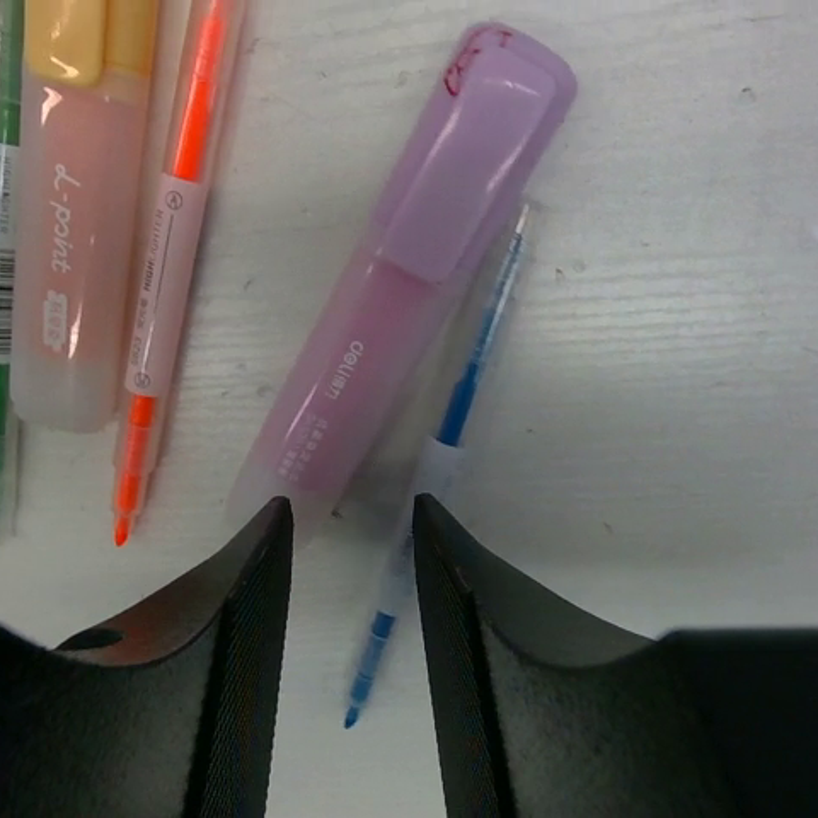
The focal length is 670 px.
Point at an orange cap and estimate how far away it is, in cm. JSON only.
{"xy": [67, 38], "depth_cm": 12.0}
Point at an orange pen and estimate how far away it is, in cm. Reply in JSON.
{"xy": [169, 275], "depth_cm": 14.3}
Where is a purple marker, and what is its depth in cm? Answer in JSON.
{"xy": [397, 324], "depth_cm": 13.7}
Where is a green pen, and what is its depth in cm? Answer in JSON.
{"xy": [2, 256], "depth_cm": 14.5}
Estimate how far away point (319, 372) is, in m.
0.14
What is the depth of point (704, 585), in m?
0.16
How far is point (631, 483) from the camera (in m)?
0.16
